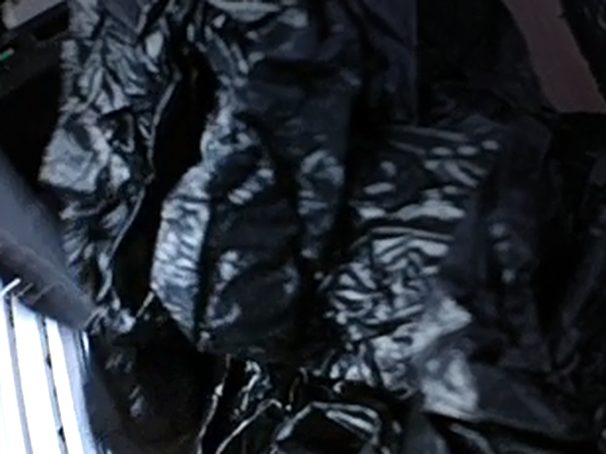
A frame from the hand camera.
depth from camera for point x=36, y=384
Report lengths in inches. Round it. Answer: Somewhere near 16 inches.
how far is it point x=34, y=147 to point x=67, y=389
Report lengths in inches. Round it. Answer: 10 inches or so.
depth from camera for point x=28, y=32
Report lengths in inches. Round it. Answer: It's 7 inches away.
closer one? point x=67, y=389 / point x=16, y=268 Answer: Going with point x=16, y=268.
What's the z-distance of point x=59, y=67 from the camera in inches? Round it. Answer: It's about 6 inches away.
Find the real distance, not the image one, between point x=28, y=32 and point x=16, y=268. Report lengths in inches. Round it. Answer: Around 3 inches.
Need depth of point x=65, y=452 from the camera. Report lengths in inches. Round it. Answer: Roughly 15 inches.
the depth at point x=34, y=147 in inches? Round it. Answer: The depth is 7 inches.
